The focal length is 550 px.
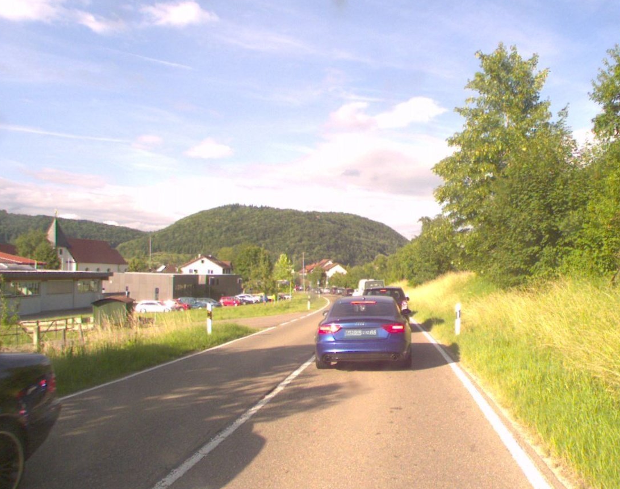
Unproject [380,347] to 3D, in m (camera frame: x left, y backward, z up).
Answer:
(-1.28, -9.45, -1.78)

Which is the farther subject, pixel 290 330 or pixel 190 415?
pixel 290 330

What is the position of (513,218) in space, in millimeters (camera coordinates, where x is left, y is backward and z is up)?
(-9448, -24198, 1200)

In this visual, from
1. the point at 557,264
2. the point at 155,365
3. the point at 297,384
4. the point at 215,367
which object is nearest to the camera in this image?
the point at 297,384

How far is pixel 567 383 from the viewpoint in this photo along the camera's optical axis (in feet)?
22.2

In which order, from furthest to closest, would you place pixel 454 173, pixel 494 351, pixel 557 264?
pixel 454 173 > pixel 557 264 > pixel 494 351

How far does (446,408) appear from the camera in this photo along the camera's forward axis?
6699 millimetres

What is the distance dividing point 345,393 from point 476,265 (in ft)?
89.5

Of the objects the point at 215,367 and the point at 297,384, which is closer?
the point at 297,384

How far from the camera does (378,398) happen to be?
748cm

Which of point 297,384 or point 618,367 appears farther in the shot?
point 297,384

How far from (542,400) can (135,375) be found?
7268 mm

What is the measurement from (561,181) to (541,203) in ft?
4.26

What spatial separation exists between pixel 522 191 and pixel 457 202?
7024 mm

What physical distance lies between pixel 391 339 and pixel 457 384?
1.65 metres

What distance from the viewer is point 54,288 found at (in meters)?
74.0

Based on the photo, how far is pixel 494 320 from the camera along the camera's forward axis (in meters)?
16.3

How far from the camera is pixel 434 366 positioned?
10.2 meters

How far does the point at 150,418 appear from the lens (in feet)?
22.5

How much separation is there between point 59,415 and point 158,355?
306 inches

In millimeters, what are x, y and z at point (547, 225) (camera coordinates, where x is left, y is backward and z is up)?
(-9540, -20796, 782)

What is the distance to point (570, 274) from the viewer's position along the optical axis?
2067 cm

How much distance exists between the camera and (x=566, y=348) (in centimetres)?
790
